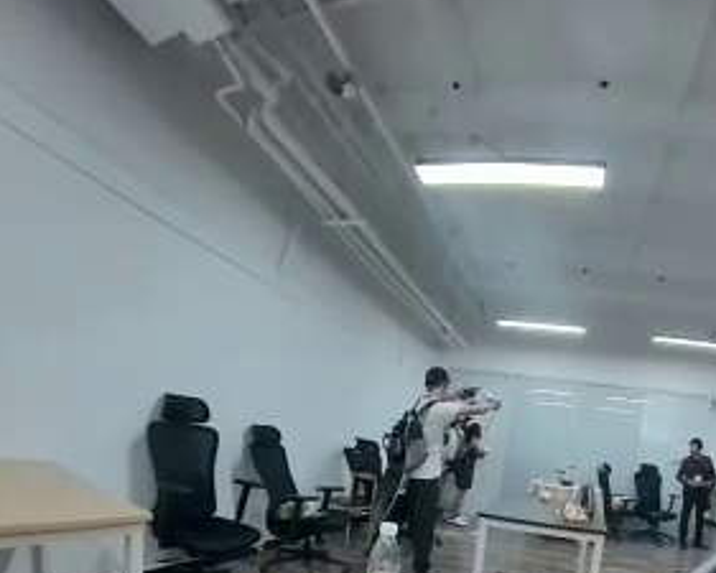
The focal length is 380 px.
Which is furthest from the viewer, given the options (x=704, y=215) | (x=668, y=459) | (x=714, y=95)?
(x=668, y=459)

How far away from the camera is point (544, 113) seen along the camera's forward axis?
9.128 ft

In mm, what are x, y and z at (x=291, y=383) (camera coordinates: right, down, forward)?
(-605, 818, 3530)

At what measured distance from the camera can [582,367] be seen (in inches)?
188.00

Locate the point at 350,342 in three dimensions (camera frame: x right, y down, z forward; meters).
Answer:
(-0.093, 0.591, 4.330)

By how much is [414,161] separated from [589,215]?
183.2 centimetres

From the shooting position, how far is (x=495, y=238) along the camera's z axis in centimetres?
459.8

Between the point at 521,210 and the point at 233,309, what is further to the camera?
the point at 521,210

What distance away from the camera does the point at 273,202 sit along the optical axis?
3446 mm

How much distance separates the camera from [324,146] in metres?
3.576

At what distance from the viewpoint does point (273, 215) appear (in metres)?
3.448

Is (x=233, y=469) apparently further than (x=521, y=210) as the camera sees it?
No

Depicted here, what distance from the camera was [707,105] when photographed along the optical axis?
198.8 centimetres

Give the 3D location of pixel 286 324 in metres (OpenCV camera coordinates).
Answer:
(-0.611, 0.312, 3.541)

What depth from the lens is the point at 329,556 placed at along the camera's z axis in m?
2.767

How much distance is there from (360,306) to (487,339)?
2.269 m

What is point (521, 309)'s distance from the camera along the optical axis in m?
5.630

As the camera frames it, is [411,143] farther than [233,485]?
Yes

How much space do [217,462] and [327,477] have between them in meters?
1.428

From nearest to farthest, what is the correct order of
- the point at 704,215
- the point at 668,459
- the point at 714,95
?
the point at 714,95, the point at 704,215, the point at 668,459

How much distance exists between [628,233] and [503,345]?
2.587m

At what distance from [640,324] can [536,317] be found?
1.625 meters

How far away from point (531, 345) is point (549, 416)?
1.133 meters
